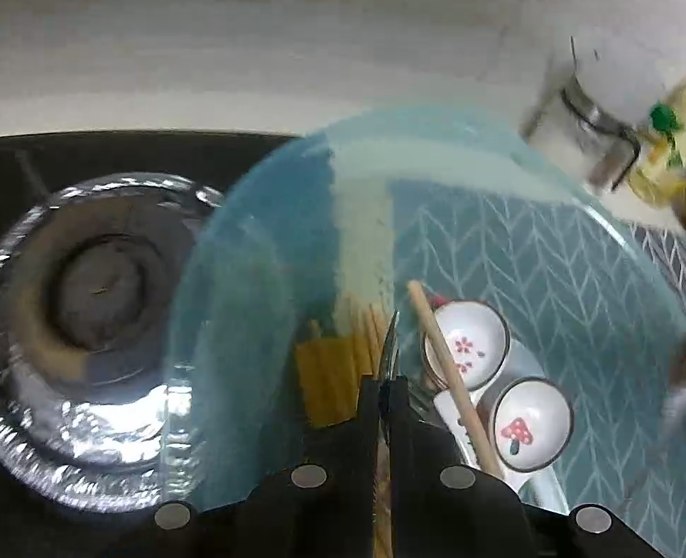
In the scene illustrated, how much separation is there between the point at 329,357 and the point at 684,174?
1.513 ft

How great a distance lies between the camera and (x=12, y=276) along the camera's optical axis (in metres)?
0.197

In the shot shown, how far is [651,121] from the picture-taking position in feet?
1.218

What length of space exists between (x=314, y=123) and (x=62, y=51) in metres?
0.261

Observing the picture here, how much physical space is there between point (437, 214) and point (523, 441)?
18.1 centimetres

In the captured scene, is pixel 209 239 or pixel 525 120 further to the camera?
pixel 525 120

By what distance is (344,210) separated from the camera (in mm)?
305

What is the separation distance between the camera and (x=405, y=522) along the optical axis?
0.074 m

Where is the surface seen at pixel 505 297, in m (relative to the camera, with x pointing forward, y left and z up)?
(0.305, -0.118, -0.014)

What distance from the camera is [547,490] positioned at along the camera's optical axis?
215 mm

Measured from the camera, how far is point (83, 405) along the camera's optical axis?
7.71 inches

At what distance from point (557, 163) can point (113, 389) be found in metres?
0.414

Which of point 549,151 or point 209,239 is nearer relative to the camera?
point 209,239

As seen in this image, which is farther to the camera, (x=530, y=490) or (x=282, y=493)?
(x=530, y=490)

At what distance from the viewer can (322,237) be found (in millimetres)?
289

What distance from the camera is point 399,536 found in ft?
0.236

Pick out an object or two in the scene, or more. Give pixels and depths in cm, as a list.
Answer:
- blue bowl (562, 251): 34.6 cm

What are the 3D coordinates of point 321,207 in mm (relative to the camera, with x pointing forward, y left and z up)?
(302, 15, 50)
